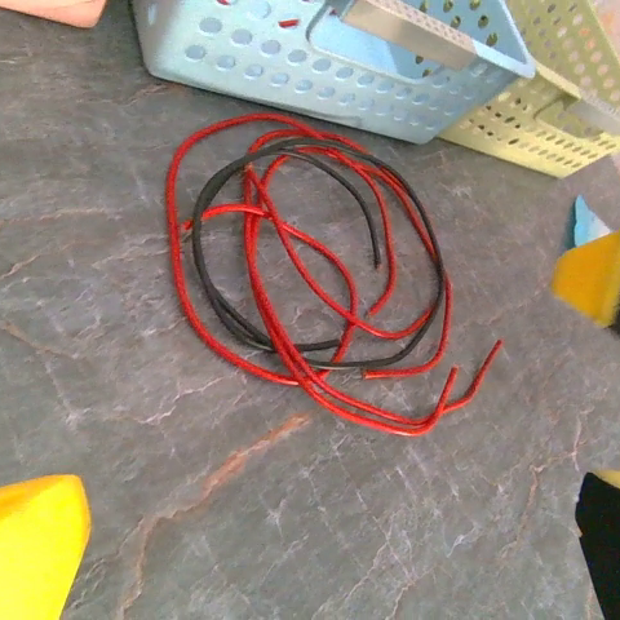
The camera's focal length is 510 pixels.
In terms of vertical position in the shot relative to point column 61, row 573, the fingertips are further up.
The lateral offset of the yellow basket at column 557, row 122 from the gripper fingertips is 16.5 cm to the right.
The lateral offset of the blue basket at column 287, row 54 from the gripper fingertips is 2.0 cm to the left.
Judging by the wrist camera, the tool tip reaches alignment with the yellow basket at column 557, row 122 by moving up.
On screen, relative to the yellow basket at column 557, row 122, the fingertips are lower.
